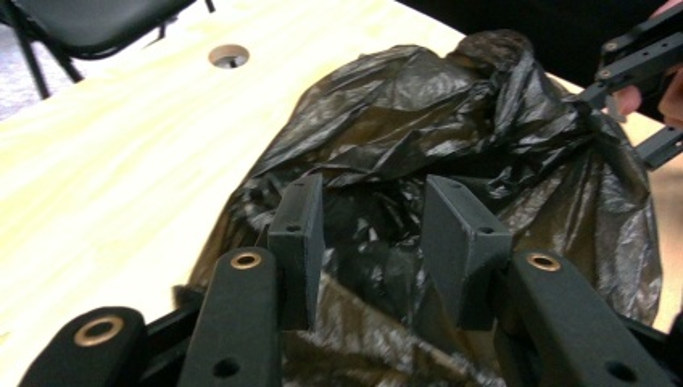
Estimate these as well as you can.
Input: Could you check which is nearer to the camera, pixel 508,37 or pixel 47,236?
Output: pixel 508,37
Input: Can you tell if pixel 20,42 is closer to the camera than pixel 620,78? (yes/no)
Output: no
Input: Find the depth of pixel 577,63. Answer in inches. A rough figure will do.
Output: 41
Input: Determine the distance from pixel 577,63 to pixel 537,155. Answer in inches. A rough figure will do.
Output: 44
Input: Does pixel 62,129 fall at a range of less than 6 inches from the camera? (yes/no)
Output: no
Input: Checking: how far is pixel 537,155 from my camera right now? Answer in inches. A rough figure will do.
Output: 7
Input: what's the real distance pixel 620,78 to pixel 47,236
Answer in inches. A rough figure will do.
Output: 17
